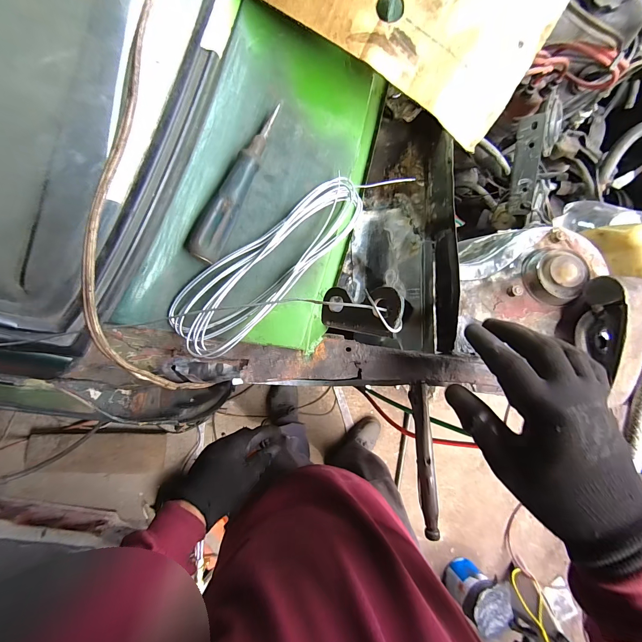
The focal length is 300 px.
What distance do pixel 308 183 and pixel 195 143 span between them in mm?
103

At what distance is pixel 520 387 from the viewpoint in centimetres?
22.8

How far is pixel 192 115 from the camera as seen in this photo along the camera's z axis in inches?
10.01

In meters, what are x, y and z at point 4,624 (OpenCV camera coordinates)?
(-0.952, 0.913, 0.905)

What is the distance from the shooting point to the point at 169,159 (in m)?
0.252

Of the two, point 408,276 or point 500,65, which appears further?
point 408,276

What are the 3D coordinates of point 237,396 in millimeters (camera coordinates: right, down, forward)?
(-360, 329, 1305)

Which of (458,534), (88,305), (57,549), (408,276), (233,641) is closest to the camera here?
(88,305)

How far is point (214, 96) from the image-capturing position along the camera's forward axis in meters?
0.261

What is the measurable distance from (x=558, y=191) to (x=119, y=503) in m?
1.767

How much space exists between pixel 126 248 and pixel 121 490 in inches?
55.05

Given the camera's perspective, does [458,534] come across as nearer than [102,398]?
No

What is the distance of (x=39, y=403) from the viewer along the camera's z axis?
0.292 metres

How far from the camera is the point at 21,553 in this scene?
100.5 cm

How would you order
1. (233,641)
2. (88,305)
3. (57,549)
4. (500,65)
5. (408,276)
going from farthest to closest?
1. (57,549)
2. (408,276)
3. (500,65)
4. (233,641)
5. (88,305)

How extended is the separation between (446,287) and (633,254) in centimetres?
25.9

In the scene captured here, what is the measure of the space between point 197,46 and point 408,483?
60.92 inches

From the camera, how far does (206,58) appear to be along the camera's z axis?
25.3 centimetres

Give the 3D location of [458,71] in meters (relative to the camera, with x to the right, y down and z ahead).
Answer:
(0.127, -0.231, 0.280)

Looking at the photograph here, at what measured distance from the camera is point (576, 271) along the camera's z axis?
0.373 m

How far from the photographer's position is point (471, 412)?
0.817 ft

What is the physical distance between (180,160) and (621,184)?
1160 millimetres

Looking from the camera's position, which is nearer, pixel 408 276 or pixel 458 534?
pixel 408 276
